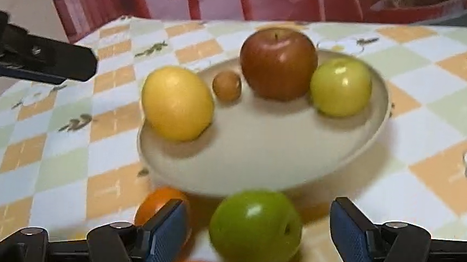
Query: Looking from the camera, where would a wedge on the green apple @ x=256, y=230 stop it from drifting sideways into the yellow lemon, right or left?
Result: left
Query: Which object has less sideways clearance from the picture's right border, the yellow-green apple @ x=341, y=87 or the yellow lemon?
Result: the yellow-green apple
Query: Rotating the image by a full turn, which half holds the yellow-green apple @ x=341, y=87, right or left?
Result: right
